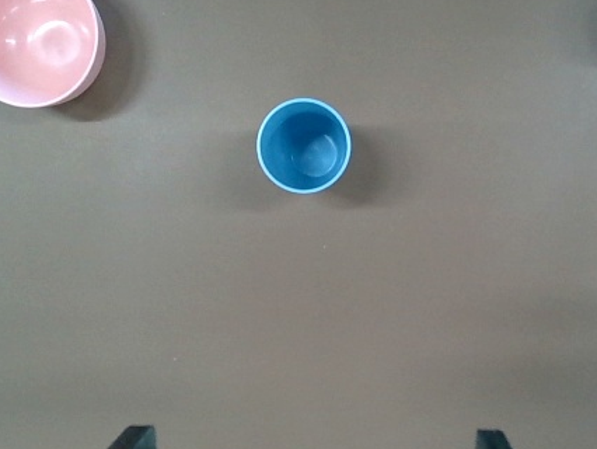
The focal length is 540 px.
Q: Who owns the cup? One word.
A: Unknown
Q: how about the point at (11, 242), is it farther than 90 cm from the camera
Answer yes or no.
A: No.
Q: What's the distance between the pink bowl at (28, 32) and the point at (11, 242) in cm?
A: About 21.6 cm.
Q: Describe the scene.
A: A blue cup stands upright on a plain grey-brown surface, and a pink bowl is partly visible in the top left corner. Two dark gripper fingertips show at the bottom edge. The rest of the surface is clear.
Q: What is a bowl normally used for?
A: Holding or serving food
Q: Tell me the distance from the viewpoint to the pink bowl at (28, 32). Give it in cm.
A: About 57.7 cm.
